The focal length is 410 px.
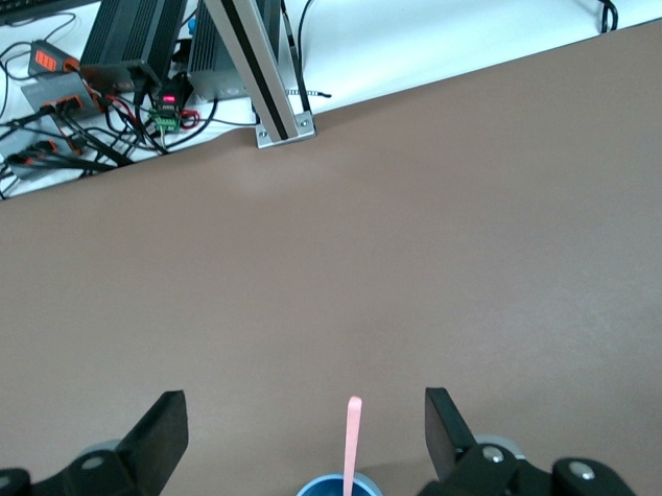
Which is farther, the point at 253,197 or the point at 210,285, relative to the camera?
the point at 253,197

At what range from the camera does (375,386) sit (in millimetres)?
415

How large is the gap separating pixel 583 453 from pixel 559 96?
16.22 inches

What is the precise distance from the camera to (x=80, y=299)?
0.511 metres

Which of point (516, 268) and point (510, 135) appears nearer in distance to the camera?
point (516, 268)

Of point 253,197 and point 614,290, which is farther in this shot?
point 253,197

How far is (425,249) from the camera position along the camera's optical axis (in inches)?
18.19

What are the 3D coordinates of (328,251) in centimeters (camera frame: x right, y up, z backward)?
(-0.3, -0.4, -48.1)

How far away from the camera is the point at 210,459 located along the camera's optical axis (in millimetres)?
414

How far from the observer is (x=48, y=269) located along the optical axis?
1.759ft

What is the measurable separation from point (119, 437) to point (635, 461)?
50.9 cm

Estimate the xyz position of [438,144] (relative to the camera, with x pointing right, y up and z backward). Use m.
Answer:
(0.136, 0.131, -0.511)

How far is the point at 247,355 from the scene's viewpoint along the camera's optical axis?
1.473ft

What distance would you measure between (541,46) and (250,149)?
1.390ft

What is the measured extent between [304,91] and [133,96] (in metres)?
0.276

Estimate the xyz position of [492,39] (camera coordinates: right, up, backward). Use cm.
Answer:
(22.8, 29.6, -56.6)

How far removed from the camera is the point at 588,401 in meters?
0.379

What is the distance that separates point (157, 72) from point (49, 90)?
0.549 feet

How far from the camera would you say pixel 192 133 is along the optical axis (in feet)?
1.949

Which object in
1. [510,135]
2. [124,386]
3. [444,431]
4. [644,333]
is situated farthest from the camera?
[510,135]

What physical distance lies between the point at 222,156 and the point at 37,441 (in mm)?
403

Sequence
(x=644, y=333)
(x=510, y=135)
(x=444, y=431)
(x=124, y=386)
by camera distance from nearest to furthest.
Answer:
(x=444, y=431) → (x=644, y=333) → (x=124, y=386) → (x=510, y=135)

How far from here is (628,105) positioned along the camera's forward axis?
0.487 metres
